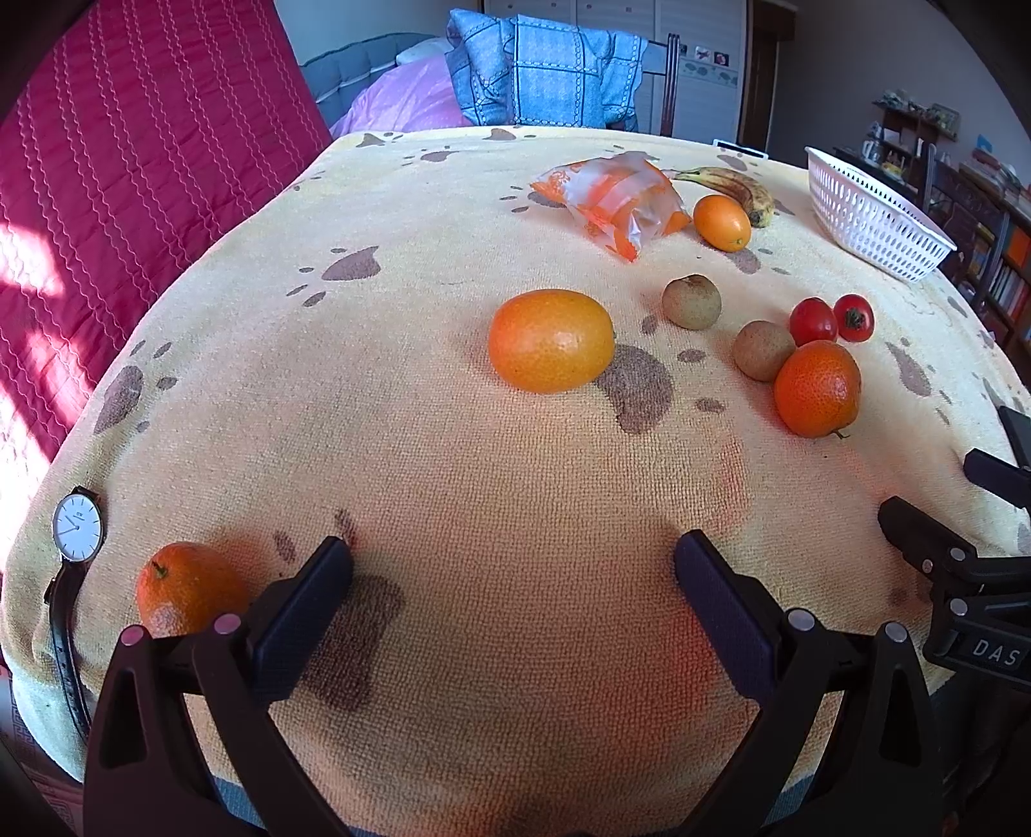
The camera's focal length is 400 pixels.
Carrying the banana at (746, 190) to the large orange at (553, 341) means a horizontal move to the left in the frame.
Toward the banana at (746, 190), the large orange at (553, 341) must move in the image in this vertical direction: up.
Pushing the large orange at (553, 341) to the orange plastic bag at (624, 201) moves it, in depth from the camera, farther
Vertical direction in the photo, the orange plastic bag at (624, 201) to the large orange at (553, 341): down.
